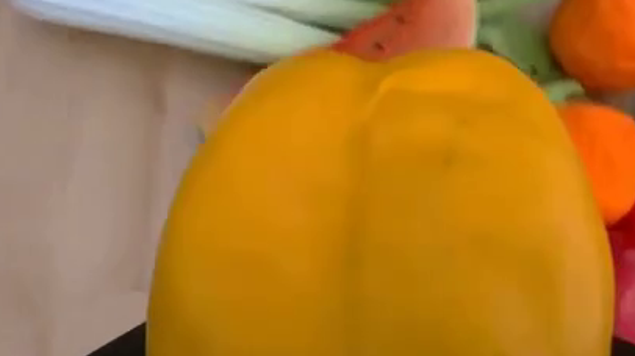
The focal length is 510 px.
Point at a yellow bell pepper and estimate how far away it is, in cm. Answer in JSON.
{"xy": [382, 270], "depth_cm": 6.0}
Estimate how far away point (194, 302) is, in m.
0.063
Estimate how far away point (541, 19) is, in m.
0.301
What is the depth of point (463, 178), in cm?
6.2
